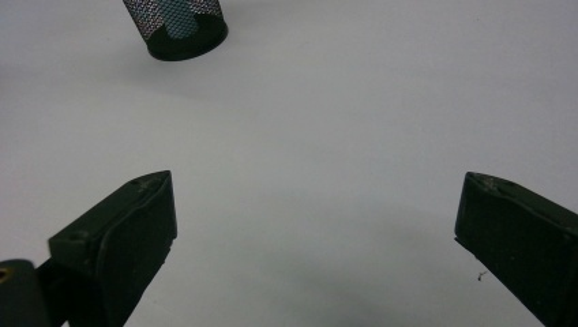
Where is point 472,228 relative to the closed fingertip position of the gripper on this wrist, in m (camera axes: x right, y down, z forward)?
(0.042, 0.011, -0.031)

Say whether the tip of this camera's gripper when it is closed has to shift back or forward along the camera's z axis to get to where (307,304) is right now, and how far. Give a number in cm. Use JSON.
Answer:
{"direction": "forward", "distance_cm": 1.9}

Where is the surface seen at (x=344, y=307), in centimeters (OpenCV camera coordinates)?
(2.4, 6.3, 12.9)

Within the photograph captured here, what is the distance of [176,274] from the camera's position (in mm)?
148

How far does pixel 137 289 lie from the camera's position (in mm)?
67

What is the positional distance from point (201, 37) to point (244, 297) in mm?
234

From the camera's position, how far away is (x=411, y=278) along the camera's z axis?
133mm

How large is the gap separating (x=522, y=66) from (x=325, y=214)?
0.190 metres

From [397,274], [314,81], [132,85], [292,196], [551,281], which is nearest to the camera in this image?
[551,281]

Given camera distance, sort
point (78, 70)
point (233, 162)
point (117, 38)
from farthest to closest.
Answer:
point (117, 38)
point (78, 70)
point (233, 162)

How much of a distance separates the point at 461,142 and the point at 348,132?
6.8cm

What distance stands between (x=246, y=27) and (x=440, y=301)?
288 millimetres

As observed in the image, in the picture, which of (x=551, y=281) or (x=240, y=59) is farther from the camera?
(x=240, y=59)

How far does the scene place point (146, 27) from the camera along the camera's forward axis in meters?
0.261

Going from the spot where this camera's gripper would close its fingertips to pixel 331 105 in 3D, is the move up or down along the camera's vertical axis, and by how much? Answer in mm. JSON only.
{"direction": "up", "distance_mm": 48}

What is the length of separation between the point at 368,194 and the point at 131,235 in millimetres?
125

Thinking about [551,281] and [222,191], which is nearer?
[551,281]

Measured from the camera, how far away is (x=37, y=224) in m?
0.178

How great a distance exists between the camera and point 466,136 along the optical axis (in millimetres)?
180

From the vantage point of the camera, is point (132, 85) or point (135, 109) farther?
point (132, 85)

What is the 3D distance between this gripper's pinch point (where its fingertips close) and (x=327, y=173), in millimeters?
65

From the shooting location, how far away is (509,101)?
0.638 feet

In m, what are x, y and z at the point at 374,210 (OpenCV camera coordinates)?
(0.045, 0.025, 0.156)

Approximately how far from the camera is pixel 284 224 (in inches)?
6.22

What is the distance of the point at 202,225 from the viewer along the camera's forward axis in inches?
6.45

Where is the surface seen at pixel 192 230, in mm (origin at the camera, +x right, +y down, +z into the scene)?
(-52, 37, 162)

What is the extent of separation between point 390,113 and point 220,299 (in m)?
0.153
